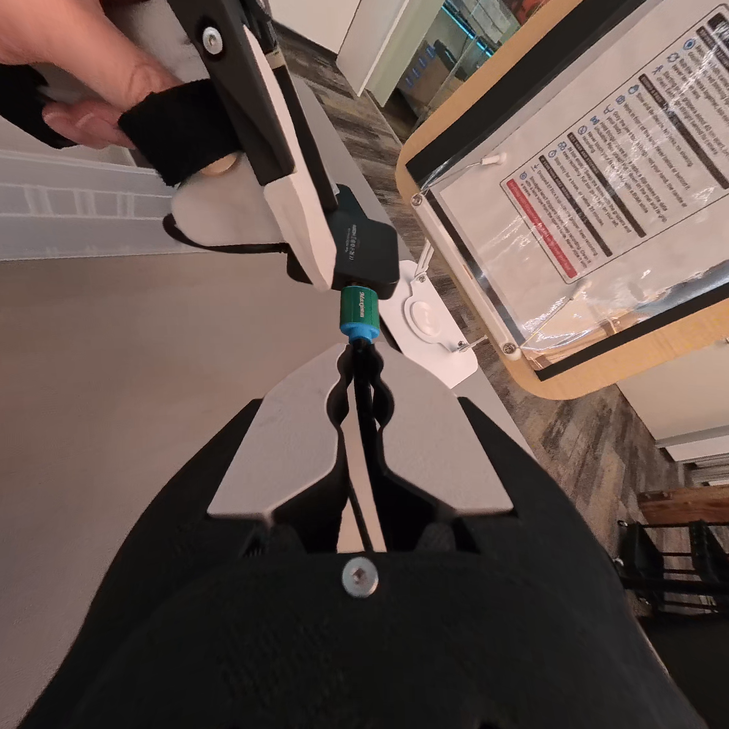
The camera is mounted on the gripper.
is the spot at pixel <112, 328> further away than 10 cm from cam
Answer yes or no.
yes
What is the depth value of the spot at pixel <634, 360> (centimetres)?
28.7 cm
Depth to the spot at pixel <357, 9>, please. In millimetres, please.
2503 mm
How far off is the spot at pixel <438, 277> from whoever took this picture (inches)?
83.1 in
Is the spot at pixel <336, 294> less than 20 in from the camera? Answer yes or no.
yes
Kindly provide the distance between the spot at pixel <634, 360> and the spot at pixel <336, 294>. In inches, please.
12.9 in
